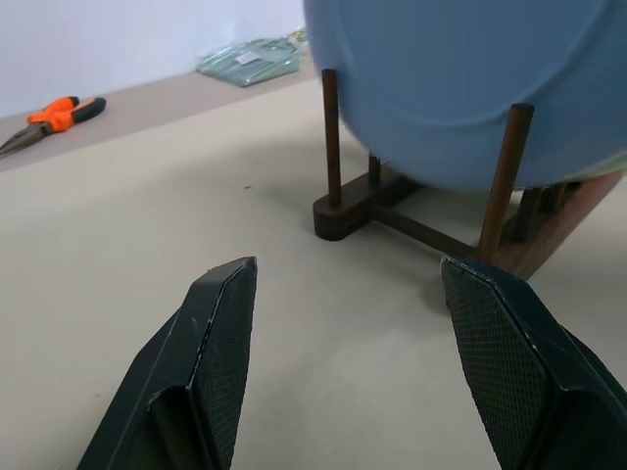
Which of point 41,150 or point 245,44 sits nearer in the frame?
point 41,150

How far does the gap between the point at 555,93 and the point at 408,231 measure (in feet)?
0.338

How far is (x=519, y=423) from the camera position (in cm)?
6.6

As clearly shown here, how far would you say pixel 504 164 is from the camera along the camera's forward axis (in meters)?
0.141

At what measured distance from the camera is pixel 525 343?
2.53 inches

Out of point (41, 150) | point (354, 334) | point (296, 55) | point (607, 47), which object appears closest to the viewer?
point (607, 47)

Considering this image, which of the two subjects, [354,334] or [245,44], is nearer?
[354,334]

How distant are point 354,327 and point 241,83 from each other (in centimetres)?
44.8

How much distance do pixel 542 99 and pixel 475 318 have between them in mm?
102

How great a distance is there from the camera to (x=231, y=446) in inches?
2.94

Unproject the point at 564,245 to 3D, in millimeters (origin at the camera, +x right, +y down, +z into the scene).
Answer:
(144, 5, 221)

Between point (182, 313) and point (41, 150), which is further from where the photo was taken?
point (41, 150)

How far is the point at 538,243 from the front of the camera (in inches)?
7.71

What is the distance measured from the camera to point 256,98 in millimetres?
470

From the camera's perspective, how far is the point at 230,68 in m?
0.577

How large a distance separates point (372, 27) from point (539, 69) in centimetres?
7.6

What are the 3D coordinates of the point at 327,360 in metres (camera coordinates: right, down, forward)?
(0.006, 0.052, 0.161)

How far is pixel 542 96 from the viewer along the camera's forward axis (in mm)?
140

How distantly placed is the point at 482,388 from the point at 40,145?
0.477 m

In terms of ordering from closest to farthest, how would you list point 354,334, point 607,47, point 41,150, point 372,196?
point 607,47 → point 354,334 → point 372,196 → point 41,150

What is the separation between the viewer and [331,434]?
0.132m

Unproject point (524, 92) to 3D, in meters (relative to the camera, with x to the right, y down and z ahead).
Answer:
(0.079, -0.054, 0.143)

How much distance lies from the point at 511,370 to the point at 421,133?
0.135 metres
